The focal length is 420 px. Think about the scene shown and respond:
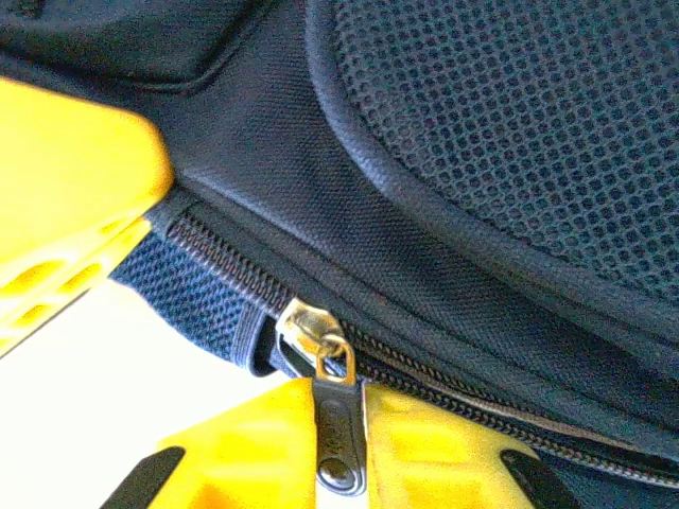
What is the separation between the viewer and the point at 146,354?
0.232 m

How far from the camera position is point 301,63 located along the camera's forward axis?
0.094 metres

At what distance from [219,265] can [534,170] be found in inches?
2.53

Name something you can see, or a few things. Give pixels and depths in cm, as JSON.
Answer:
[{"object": "metal slider", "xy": [306, 327], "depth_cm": 8.6}]

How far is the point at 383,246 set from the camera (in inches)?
3.34

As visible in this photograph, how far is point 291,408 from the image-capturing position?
0.255 feet

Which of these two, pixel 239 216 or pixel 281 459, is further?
pixel 239 216

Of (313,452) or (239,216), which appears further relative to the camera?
(239,216)

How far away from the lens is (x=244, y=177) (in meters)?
0.086

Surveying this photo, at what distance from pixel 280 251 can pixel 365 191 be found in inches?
0.86

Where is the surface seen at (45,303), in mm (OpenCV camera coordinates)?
(-61, 10, 87)

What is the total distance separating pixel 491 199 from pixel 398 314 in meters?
0.028

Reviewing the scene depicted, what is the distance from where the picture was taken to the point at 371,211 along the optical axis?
0.086 metres

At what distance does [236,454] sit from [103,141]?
2.41 inches

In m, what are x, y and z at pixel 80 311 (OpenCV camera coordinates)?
(-0.156, 0.034, 0.251)

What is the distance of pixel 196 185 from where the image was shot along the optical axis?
8.7 centimetres

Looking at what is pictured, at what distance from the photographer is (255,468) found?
0.060m

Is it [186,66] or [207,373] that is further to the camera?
[207,373]
